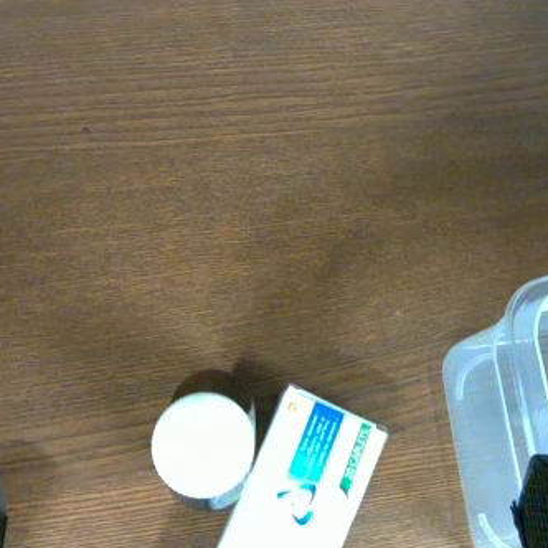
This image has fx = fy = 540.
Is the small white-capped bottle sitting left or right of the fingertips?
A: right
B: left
B
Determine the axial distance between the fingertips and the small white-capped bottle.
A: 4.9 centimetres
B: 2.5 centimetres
A
